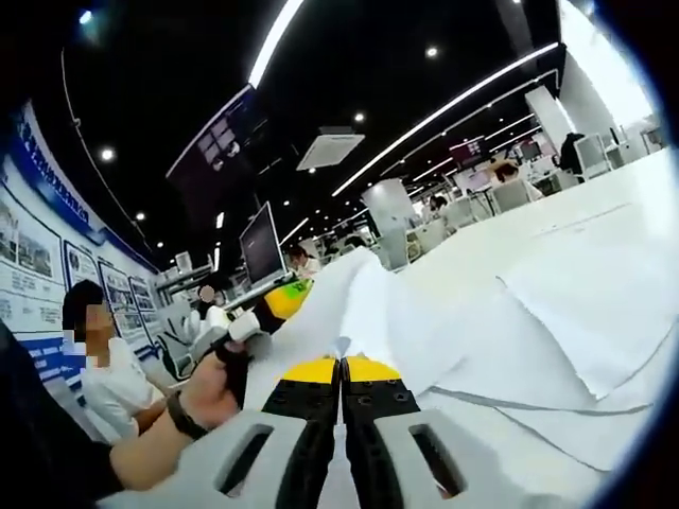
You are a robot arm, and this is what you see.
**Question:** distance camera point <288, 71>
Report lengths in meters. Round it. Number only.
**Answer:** 1.78

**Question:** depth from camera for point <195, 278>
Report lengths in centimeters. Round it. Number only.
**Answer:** 440

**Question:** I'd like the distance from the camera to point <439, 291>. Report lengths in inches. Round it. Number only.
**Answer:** 15

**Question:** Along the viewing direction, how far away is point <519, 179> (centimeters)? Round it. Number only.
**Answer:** 157

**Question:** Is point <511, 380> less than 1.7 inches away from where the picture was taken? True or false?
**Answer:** False.

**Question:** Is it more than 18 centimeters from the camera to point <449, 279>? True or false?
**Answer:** True.

